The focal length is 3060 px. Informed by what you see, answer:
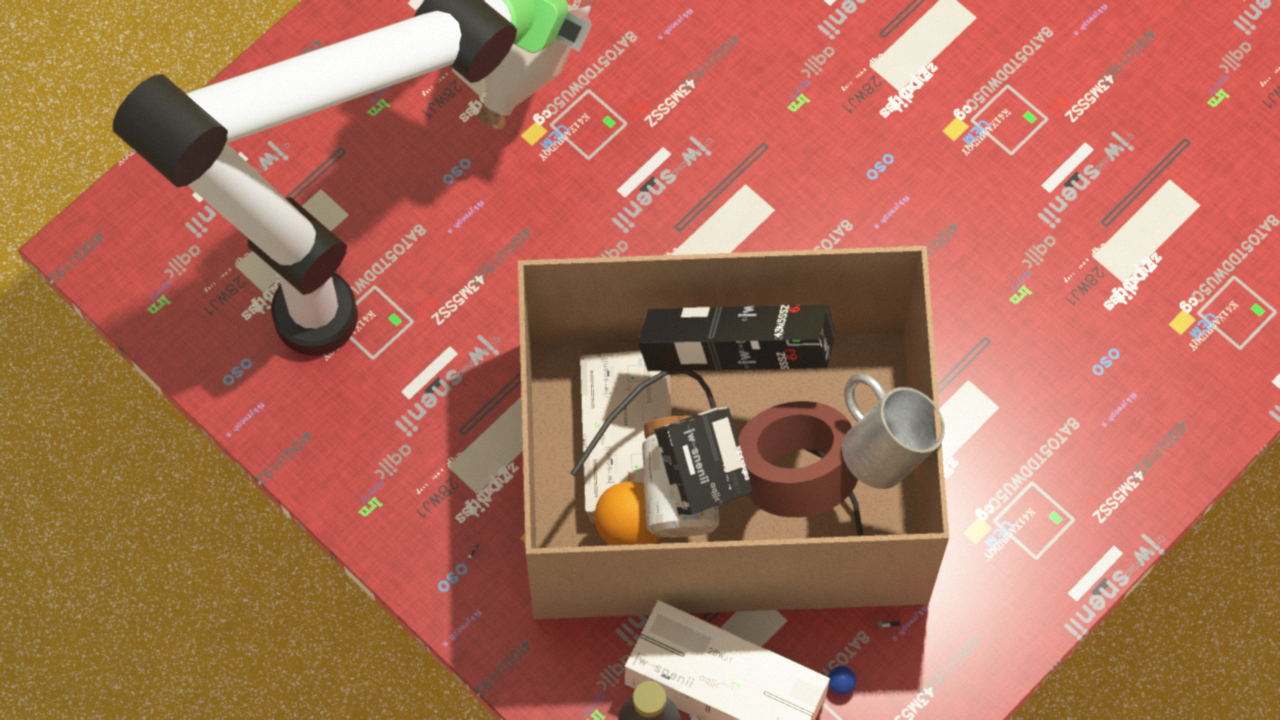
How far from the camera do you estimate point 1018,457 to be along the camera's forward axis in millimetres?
3147

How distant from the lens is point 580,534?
3.114 m

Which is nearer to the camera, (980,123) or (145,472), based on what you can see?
(980,123)

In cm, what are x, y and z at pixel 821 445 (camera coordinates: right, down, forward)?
(18.1, 8.5, 304.0)

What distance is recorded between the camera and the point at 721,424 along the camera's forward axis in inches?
116.07

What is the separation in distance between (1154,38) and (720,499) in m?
0.778

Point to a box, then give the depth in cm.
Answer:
(720, 671), 299.4 cm

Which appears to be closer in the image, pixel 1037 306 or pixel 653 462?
pixel 653 462

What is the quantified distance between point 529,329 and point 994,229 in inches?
20.06

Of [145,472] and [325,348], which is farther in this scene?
[145,472]

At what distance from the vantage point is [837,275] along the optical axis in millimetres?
3042

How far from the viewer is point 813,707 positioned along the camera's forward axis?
2981 mm

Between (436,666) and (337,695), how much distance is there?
5.13 inches

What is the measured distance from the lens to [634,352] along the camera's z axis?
313.7 centimetres

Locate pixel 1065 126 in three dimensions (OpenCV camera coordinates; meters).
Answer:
(0.457, -0.251, 3.282)

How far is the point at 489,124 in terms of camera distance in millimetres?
3145

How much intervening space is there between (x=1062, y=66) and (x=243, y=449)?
0.971m

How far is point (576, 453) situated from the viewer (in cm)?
314.5
